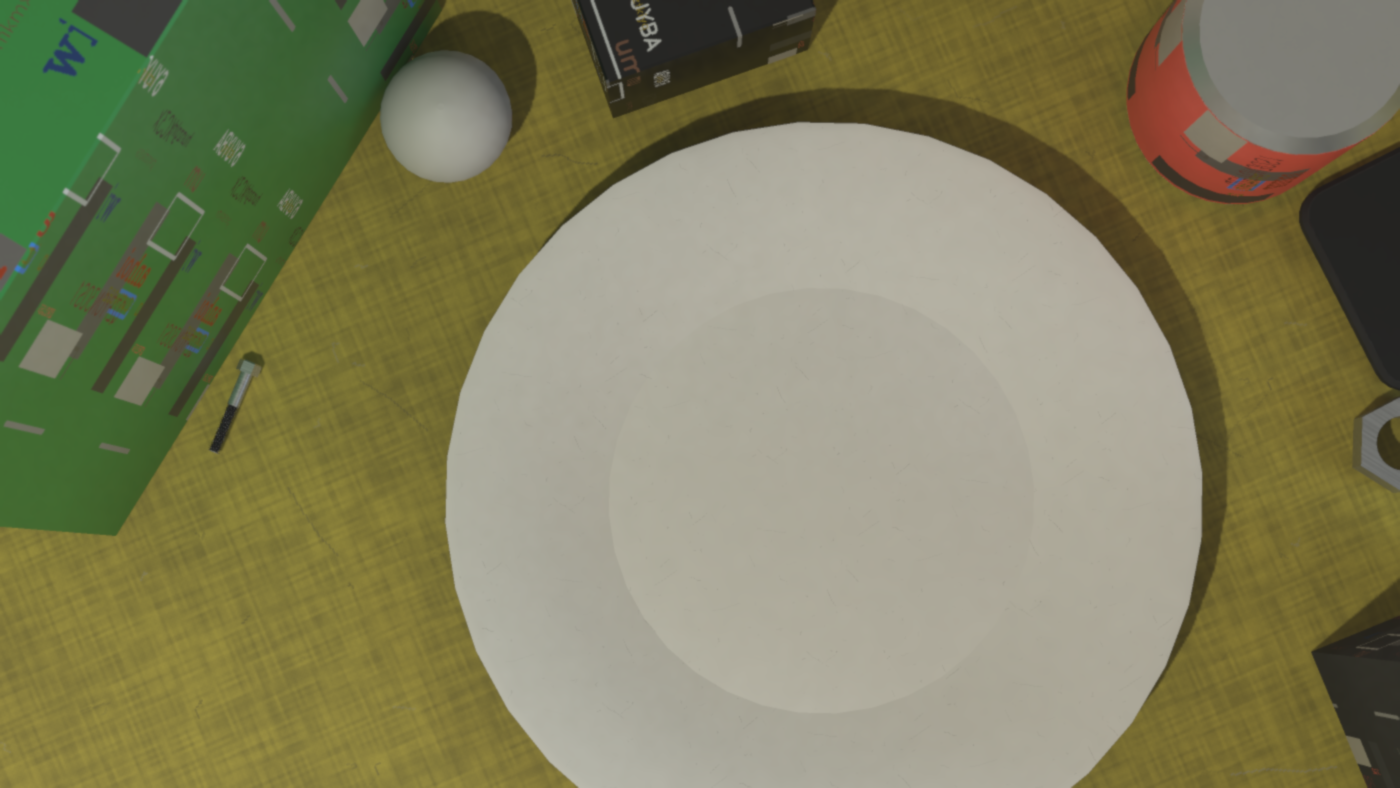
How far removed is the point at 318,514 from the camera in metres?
0.973

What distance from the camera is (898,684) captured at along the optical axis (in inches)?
38.01

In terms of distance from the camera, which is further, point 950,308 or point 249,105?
point 950,308

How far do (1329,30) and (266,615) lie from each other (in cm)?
36.4

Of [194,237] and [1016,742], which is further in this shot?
[1016,742]

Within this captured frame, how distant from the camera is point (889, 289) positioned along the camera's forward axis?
972mm

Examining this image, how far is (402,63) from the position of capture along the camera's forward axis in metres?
0.969

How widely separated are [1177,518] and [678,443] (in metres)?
0.153

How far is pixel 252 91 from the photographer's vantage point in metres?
0.797

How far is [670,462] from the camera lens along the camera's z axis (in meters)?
0.970

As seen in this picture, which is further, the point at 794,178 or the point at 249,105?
the point at 794,178

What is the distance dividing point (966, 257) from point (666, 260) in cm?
9.1

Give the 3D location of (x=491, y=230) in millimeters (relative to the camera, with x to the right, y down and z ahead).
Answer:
(-64, -51, 978)

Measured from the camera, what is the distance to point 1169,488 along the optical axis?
3.125 feet

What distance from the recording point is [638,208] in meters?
0.958

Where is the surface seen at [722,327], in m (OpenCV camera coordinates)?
(0.007, -0.020, 0.972)

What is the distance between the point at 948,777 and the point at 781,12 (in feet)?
0.771

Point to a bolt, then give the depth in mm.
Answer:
(235,400), 970 mm
